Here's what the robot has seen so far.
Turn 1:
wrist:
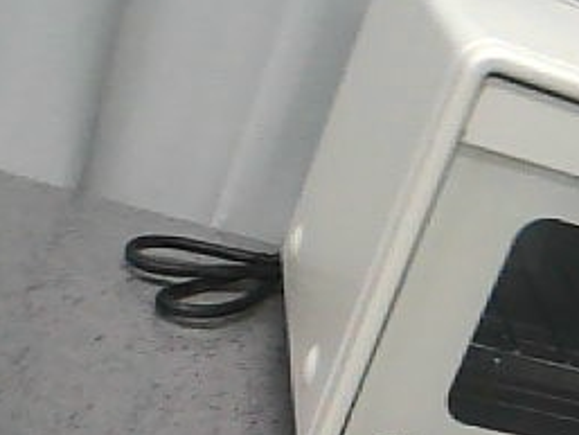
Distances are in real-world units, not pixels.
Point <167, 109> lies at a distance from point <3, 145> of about 0.092 metres.
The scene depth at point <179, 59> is 0.637 metres.
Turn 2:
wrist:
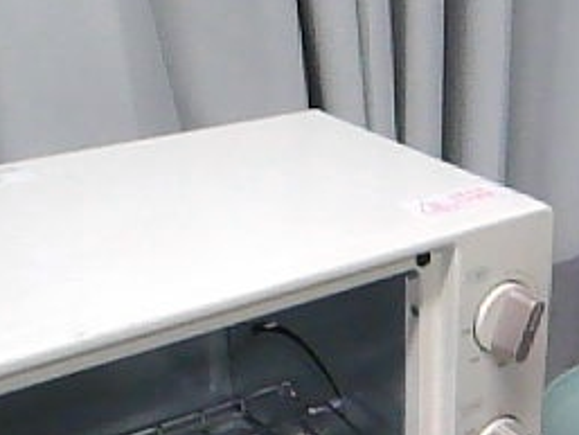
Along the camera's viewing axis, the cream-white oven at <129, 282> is 0.441 metres out.
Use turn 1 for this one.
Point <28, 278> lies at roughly 0.553 metres from the camera.
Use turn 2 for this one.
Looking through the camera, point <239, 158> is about 0.576 metres away.
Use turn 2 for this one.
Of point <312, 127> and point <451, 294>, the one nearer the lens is point <451, 294>.
